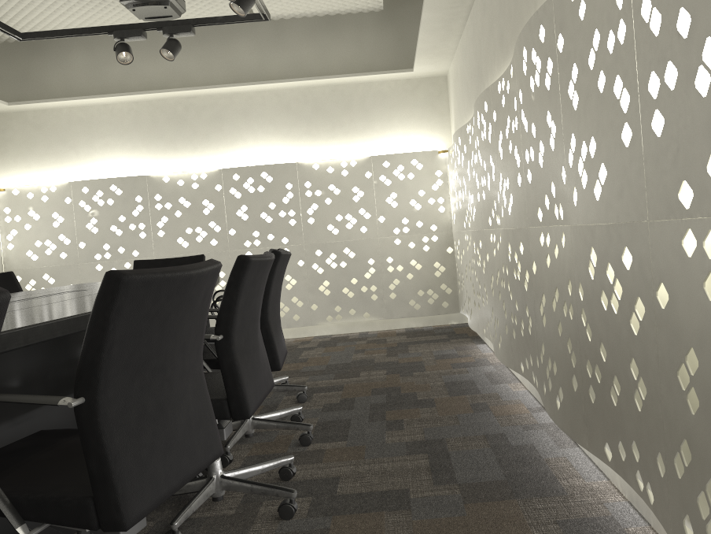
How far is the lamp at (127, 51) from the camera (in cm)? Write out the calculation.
Opposite edges: (129, 29), (129, 64)
Physical size: about 20.0 cm
Size in the image = 64 - 29 = 35 px
Focal length: about 700 px
Depth = focal length * physical size / size in the image = 700 * 20.0 / 35 = 400.0 cm
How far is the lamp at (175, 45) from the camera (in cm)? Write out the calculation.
Opposite edges: (172, 25), (172, 61)
Physical size: about 20.3 cm
Size in the image = 61 - 25 = 36 px
Depth = focal length * physical size / size in the image = 700 * 20.3 / 36 = 394.7 cm
